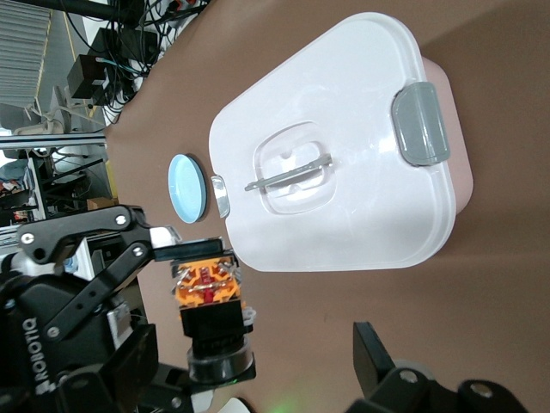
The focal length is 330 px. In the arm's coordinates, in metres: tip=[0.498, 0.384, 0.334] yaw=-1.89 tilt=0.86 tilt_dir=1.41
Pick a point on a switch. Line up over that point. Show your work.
Switch: at (210, 302)
Spot straight below the gripper: (424, 244)
Error right in the picture ~ -0.014 m
Error up in the picture ~ 0.016 m (as if seen from straight overhead; perspective puts the point's pixel below the landing spot)
Picture right, in the arm's axes = (cos(yaw), sin(yaw)) = (cos(-1.89), sin(-1.89)) = (-0.314, -0.949)
Picture up, in the arm's axes = (-sin(yaw), cos(yaw)) = (0.949, -0.314)
Move = error right * picture right + error up * picture up = -0.014 * (-0.314, -0.949) + 0.016 * (0.949, -0.314) = (0.020, 0.008) m
Goal = tip + move = (0.498, 0.384) + (0.020, 0.008) = (0.518, 0.392) m
Distance to move = sqrt(0.020**2 + 0.008**2) = 0.022 m
Lined up before the move (within 0.02 m)? 0.022 >= 0.02, so no
